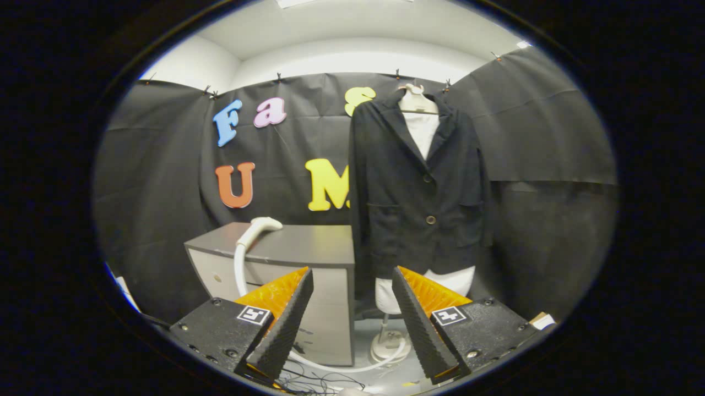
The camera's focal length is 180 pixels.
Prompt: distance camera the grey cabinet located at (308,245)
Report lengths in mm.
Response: 463 millimeters.

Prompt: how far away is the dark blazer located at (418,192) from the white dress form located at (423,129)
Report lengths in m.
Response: 0.220 meters.

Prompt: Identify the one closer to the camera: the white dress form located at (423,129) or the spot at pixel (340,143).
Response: The white dress form located at (423,129).

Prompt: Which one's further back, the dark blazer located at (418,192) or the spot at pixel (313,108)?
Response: The spot at pixel (313,108).

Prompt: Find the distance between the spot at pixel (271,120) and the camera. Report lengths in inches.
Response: 32.9 inches.

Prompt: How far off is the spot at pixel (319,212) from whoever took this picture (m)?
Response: 0.949 meters.

